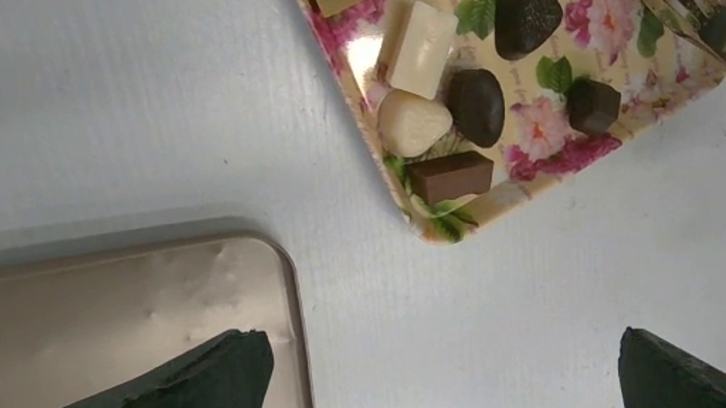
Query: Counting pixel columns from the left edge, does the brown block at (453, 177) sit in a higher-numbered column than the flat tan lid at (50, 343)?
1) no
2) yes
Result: 2) yes
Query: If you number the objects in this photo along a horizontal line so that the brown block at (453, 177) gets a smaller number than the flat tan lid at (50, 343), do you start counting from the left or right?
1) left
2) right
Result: 2) right
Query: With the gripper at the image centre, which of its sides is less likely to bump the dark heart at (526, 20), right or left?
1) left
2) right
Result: 1) left
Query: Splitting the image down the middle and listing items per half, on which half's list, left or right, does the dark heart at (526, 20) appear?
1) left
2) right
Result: 2) right
